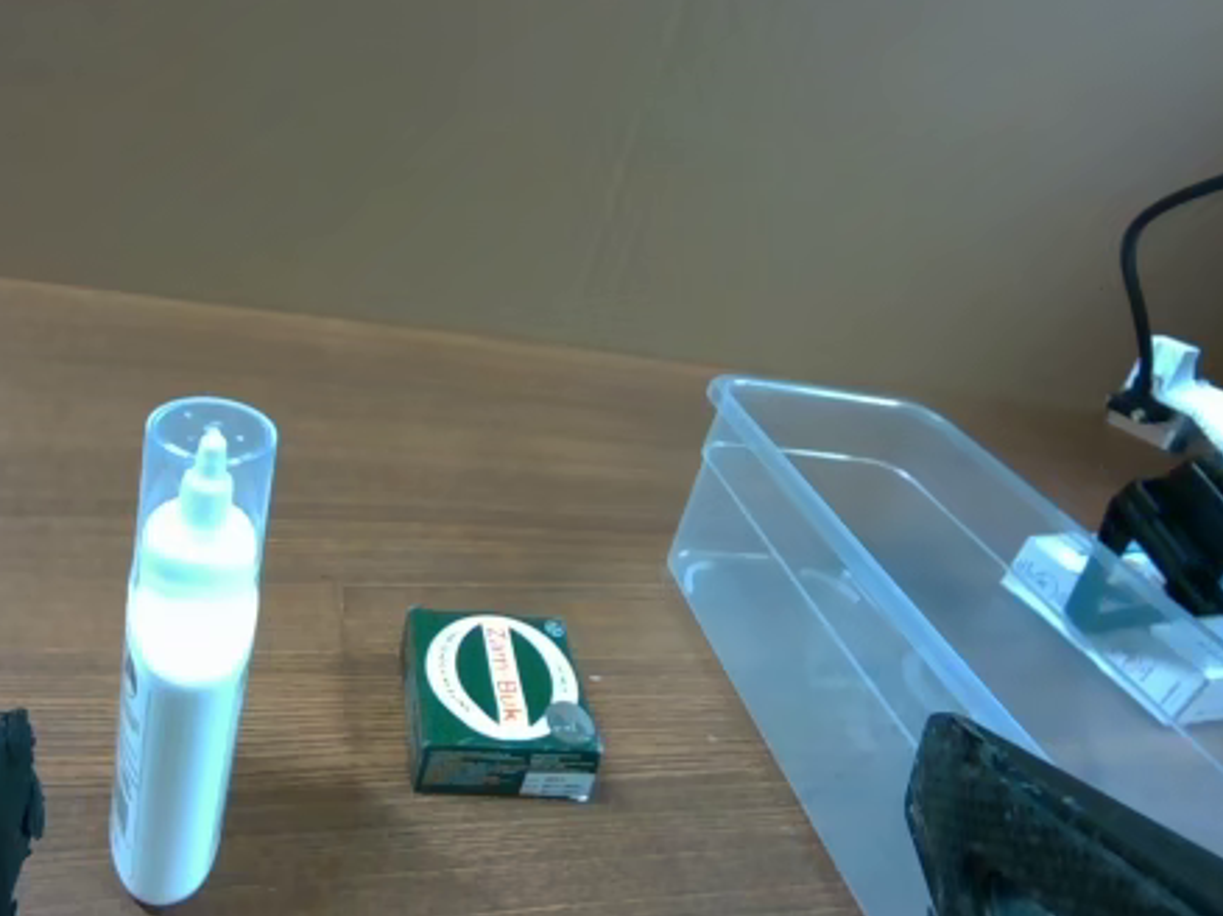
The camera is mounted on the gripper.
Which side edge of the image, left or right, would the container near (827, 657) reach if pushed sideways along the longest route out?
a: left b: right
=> a
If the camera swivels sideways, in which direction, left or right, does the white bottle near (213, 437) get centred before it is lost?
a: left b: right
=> a
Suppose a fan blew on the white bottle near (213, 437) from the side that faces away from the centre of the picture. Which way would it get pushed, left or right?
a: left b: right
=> b
